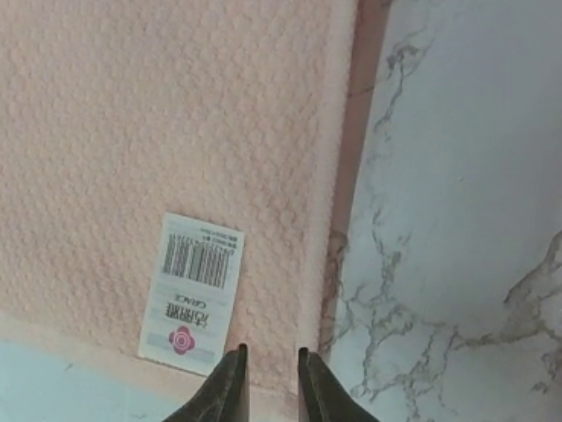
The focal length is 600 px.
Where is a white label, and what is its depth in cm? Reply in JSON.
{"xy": [198, 258], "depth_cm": 20.1}
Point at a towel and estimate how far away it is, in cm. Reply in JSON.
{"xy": [26, 86], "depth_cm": 21.4}
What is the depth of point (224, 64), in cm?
18.4
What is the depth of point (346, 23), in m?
0.166
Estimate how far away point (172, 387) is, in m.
0.216
